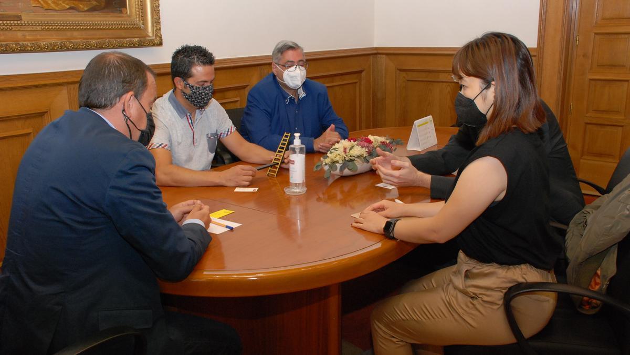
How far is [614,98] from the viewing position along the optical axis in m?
4.40

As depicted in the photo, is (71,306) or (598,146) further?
(598,146)

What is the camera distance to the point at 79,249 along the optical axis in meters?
1.31

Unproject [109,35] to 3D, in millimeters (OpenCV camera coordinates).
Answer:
(-1283, -887, 3166)

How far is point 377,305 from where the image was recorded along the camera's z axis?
1.84m

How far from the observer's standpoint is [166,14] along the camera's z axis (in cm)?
352

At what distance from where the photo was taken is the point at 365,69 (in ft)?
17.8

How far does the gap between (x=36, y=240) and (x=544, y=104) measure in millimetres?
1944

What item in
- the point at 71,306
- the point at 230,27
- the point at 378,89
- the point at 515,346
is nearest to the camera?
the point at 71,306

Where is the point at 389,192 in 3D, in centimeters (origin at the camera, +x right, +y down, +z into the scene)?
(32, 6, 215)

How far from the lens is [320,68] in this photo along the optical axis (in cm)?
482

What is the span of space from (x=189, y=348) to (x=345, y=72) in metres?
3.98

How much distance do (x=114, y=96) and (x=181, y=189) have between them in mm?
858

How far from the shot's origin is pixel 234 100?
13.5 ft

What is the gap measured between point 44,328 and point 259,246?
63cm

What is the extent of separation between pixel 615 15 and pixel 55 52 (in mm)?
4294

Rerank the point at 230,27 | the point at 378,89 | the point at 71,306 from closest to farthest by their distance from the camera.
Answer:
the point at 71,306 < the point at 230,27 < the point at 378,89

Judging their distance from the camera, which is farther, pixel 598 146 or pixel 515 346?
pixel 598 146

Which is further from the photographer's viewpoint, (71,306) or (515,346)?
(515,346)

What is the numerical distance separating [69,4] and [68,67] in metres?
0.36

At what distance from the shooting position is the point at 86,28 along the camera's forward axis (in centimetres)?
304

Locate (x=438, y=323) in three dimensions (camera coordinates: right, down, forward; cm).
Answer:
(40, 47, 163)

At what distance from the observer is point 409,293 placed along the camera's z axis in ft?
5.74
